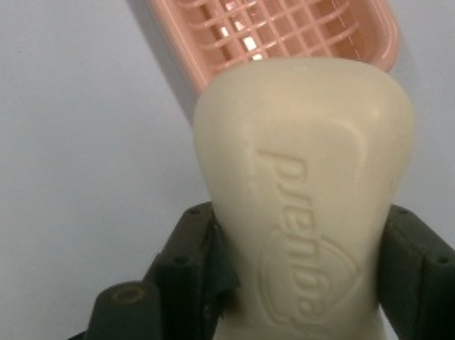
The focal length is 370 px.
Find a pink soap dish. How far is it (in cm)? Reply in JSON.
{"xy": [224, 33], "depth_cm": 17.3}
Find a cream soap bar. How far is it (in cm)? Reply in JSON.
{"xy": [303, 120], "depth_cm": 7.8}
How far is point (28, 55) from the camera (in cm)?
16.6
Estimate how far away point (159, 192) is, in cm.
17.5
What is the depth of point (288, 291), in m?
0.084
